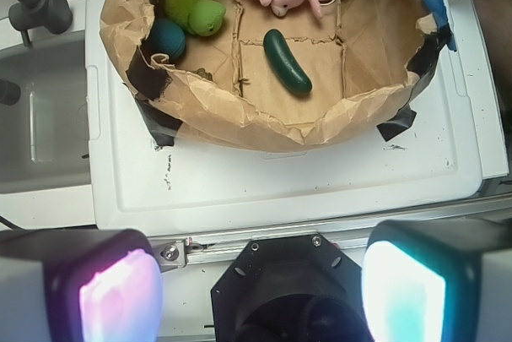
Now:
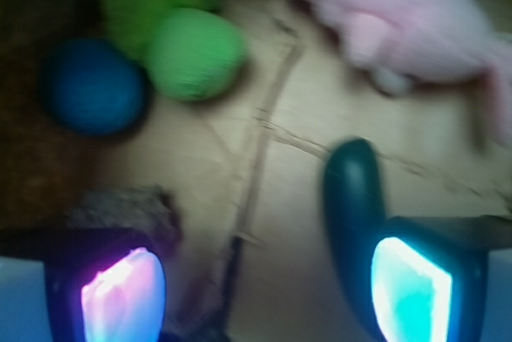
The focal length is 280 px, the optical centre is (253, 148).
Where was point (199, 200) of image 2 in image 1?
[220, 74]
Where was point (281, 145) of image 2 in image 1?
[246, 46]
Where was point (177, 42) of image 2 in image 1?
[202, 10]
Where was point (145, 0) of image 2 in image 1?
out of view
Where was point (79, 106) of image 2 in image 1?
[168, 40]
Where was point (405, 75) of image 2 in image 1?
[282, 6]
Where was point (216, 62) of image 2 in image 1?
[217, 14]
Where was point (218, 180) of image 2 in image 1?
[225, 64]
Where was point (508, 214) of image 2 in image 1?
[337, 46]
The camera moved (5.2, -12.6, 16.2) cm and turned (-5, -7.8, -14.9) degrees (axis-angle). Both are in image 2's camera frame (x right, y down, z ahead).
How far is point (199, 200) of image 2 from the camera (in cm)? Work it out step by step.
Match in image 1: (220, 74)
Lens distortion: small
Without the rotation = (220, 74) rotated by (5, 7.8, 14.9) degrees = (281, 46)
Disparity in y = 46 − 200 = -154 px
Pixels from centre = 46 − 148 = -102 px
Depth = (focal length × move down − pixels from centre × move ahead) ÷ disparity = (280 × (-12.6) − (-102) × 16.2) ÷ (-154) = (-3528 − (-1652.4)) ÷ (-154) = -1875.6 ÷ (-154) = 12.2 cm
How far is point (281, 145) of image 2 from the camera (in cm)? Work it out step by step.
Match in image 1: (246, 46)
Lens distortion: small
Without the rotation = (246, 46) rotated by (5, 7.8, 14.9) degrees = (315, 23)
Disparity in y = 23 − 145 = -122 px
Pixels from centre = 23 − 148 = -125 px
Depth = (focal length × move down − pixels from centre × move ahead) ÷ disparity = (280 × (-12.6) − (-125) × 16.2) ÷ (-122) = (-3528 − (-2025)) ÷ (-122) = -1503 ÷ (-122) = 12.3 cm
